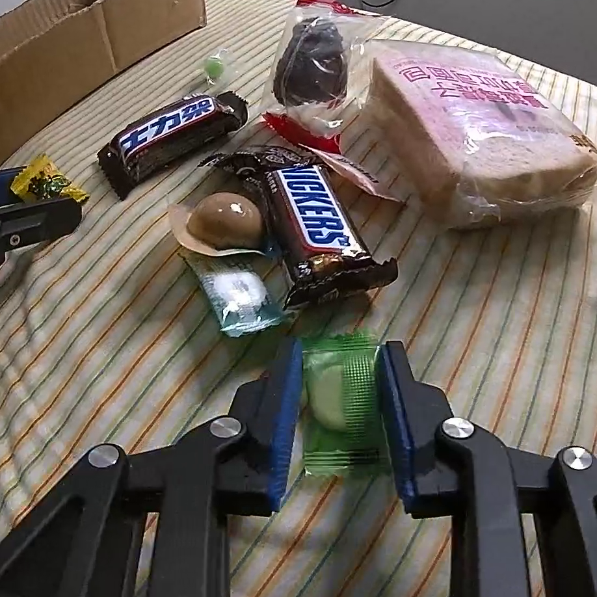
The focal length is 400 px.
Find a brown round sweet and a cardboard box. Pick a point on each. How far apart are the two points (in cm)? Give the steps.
Brown round sweet: at (226, 220), depth: about 13.8 cm
Cardboard box: at (38, 58), depth: about 17.2 cm
Offset in the image plane: about 17.7 cm
Depth offset = 17.2 - 13.8 = 3.4 cm
Total distance = sqrt(offset in the image plane^2 + depth offset^2) = sqrt(17.7^2 + 3.4^2) = 18.0 cm
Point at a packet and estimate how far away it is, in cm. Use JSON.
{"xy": [341, 425], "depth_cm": 10.9}
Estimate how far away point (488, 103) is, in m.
0.157
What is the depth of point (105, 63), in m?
0.223
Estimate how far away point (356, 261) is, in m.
0.128
